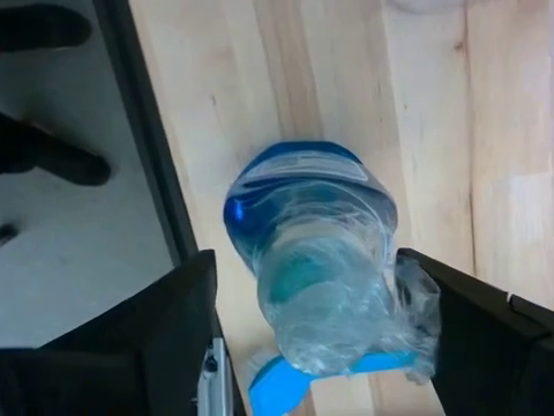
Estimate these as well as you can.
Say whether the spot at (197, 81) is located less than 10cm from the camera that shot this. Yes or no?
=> No
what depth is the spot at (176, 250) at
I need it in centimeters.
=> 25.7cm
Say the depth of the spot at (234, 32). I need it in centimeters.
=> 21.7cm
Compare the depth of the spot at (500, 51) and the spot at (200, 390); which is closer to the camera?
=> The spot at (500, 51)
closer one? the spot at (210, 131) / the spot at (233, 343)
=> The spot at (210, 131)
